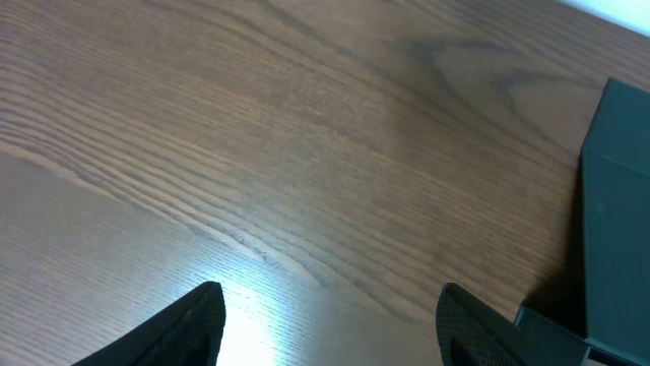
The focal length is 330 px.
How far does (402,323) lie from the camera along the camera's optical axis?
319 millimetres

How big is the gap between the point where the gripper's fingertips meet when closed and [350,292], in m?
0.237

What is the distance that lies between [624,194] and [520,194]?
8.8cm

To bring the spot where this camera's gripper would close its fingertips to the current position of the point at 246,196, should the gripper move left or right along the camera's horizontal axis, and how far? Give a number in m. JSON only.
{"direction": "left", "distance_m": 0.078}

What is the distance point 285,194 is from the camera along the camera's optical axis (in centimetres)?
32.4

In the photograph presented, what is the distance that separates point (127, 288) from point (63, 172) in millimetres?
132

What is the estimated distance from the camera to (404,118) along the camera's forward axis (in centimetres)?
32.6

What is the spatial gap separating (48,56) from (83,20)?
0.166 feet

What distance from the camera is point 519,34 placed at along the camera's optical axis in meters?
0.328

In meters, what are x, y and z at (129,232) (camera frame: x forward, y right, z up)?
(0.323, -0.195, -0.048)

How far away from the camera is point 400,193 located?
0.323 metres

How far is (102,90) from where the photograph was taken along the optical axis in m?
0.328

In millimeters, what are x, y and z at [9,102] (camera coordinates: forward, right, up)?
(328, -319, 82)

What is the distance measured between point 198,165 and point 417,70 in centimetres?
23.7

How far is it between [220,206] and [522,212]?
0.971 ft

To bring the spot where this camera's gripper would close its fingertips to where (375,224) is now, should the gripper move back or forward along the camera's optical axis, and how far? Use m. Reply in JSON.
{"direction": "forward", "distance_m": 0.227}

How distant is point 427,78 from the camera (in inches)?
12.87

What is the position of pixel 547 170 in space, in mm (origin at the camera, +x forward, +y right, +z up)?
(323, 217, 13)

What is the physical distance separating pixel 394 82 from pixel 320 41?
0.279 ft

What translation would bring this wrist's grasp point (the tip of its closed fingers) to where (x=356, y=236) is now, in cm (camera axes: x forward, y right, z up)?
(22.7, 3.0, -1.8)

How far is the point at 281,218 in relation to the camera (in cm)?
32.3

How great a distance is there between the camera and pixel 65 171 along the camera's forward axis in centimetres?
32.5
